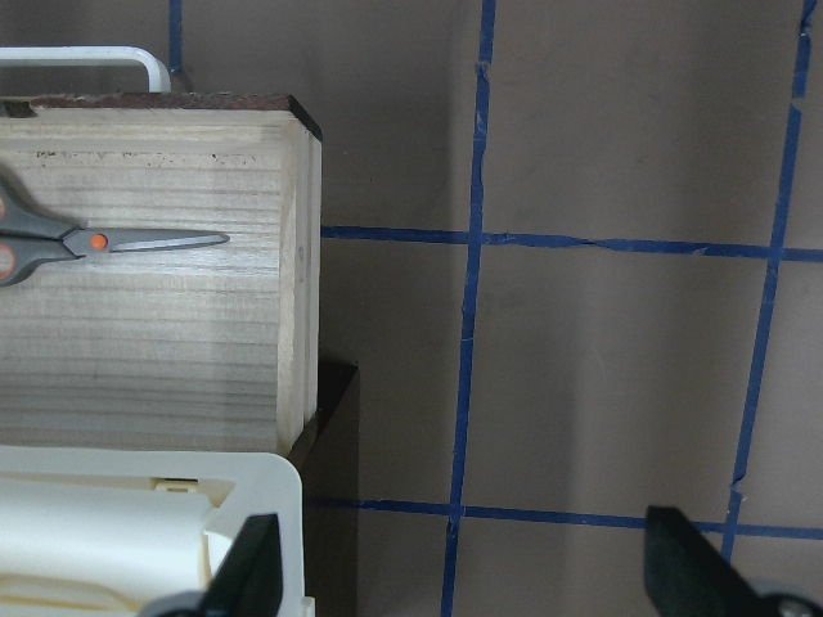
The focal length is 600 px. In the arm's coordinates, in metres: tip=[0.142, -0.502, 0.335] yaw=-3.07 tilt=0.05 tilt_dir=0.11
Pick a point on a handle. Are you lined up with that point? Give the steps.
Handle: at (21, 253)
Where the gripper would land: (451, 331)
Gap right in the picture: about -0.273 m
Gap up in the picture: about 0.073 m
Picture right, in the arm's axes = (cos(yaw), sin(yaw)) = (cos(-3.07), sin(-3.07)) = (-0.997, -0.072)
Picture up, in the arm's axes = (-sin(yaw), cos(yaw)) = (0.072, -0.997)
Move = gap right * picture right + gap up * picture up = -0.273 * (-0.997, -0.072) + 0.073 * (0.072, -0.997) = (0.277, -0.053) m
Target = tip + move = (0.142, -0.502) + (0.277, -0.053) = (0.419, -0.555) m
Length of the move = sqrt(0.277^2 + (-0.053)^2) = 0.282 m
Lined up (within 0.02 m)? 0.282 >= 0.02, so no
